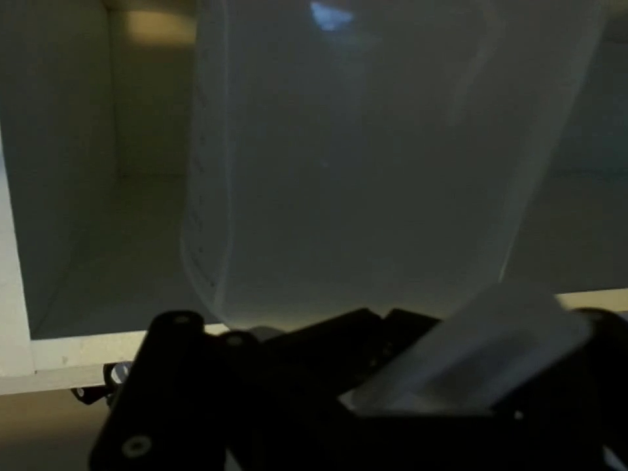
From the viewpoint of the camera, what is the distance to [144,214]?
0.351 metres

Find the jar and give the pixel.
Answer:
[369, 164]

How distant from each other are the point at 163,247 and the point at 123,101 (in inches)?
10.87

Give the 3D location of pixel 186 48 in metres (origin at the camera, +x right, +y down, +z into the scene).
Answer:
(-0.133, -0.195, 0.493)

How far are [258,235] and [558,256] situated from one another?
189 mm

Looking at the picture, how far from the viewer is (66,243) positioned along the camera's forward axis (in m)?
0.240

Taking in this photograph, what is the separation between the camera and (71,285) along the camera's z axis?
0.732 ft

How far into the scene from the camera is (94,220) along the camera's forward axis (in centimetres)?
32.3

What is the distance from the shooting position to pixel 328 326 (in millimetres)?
133

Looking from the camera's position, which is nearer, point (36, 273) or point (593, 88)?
point (36, 273)

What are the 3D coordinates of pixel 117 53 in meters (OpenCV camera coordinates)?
(-0.199, -0.185, 0.475)

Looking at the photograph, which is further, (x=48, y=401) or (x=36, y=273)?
(x=48, y=401)

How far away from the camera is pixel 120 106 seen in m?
0.491

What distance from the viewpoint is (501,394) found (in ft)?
0.310

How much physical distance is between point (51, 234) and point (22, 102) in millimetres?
61

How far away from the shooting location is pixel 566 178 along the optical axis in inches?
23.20

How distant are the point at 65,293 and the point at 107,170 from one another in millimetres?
217

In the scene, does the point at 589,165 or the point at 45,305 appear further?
the point at 589,165
